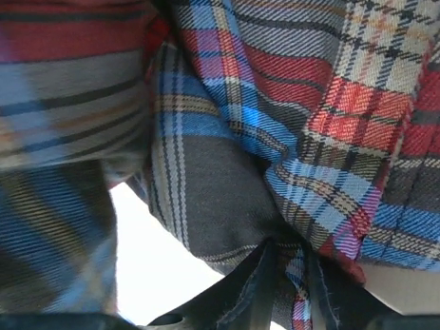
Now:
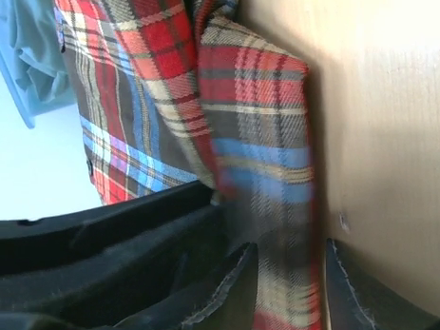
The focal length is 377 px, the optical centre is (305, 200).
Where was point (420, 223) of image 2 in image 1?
out of view
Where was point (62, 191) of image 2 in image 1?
out of view
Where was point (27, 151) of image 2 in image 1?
out of view
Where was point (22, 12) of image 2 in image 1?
out of view
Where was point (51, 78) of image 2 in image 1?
out of view
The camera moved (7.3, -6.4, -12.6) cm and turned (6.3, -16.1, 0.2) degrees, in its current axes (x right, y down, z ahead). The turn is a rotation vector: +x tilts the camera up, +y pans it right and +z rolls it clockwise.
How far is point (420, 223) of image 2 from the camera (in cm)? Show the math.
Match in image 1: out of view, so can't triangulate
Depth by eye: about 10.8 cm
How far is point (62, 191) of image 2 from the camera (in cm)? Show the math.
Match in image 1: out of view, so can't triangulate
Depth by eye: about 68.7 cm
